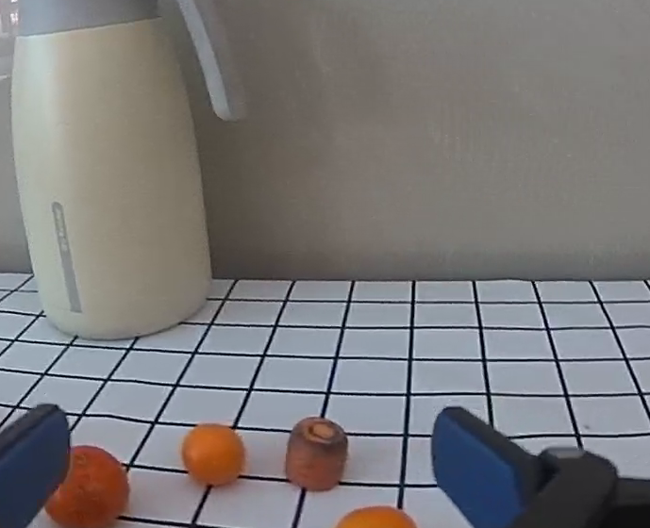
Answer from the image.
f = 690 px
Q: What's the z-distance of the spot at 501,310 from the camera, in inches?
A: Roughly 19.6 inches.
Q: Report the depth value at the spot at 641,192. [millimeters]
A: I'd say 524 millimeters.
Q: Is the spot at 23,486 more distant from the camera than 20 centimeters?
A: No.
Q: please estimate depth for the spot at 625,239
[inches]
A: 21.2 inches from the camera.
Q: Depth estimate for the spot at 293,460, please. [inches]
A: It's about 13.1 inches away.
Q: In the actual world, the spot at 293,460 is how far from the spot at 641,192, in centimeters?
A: Estimated: 36.2 centimeters.
